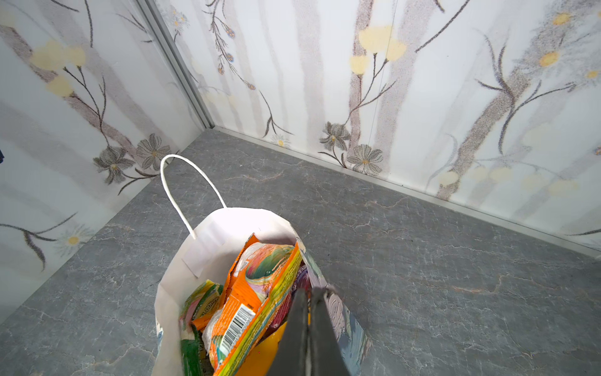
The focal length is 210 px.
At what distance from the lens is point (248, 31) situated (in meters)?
0.480

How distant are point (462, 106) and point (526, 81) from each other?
0.084 meters

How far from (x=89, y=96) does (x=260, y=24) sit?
1.410ft

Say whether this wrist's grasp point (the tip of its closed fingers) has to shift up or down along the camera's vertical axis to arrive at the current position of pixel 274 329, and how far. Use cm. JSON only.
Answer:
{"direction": "down", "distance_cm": 7.4}

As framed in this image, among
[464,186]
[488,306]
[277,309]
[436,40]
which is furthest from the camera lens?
[464,186]

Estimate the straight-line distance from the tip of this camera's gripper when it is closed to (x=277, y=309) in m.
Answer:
0.115

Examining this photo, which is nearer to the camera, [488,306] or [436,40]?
[436,40]

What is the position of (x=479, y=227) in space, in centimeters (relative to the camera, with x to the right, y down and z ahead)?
(40.0, 9.7, 48.8)

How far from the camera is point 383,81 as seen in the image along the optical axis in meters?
0.422

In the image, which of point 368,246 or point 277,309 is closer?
point 277,309

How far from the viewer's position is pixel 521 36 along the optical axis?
0.298 meters

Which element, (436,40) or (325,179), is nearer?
(436,40)

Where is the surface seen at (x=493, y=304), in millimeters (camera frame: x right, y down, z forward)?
(360, 219, 406)

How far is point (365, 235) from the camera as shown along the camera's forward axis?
499mm

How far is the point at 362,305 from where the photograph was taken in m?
0.422

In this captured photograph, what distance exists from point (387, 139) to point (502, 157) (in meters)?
0.215

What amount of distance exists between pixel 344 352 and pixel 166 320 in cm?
17.9

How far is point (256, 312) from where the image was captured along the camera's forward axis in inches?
7.39

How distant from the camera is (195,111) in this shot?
0.727m

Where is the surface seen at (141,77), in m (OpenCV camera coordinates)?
(-0.443, -0.263, 0.570)

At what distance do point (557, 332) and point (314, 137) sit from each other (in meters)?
0.605

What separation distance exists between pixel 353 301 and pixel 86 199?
0.693 metres

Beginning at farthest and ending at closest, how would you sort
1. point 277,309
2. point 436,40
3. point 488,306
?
point 488,306 > point 436,40 > point 277,309

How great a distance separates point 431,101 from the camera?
0.404 metres

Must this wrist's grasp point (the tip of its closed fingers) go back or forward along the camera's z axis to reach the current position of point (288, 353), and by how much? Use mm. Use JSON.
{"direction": "back", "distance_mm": 31}

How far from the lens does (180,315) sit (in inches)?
9.24

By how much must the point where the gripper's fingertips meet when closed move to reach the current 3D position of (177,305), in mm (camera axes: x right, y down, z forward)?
(-147, 81, 146)
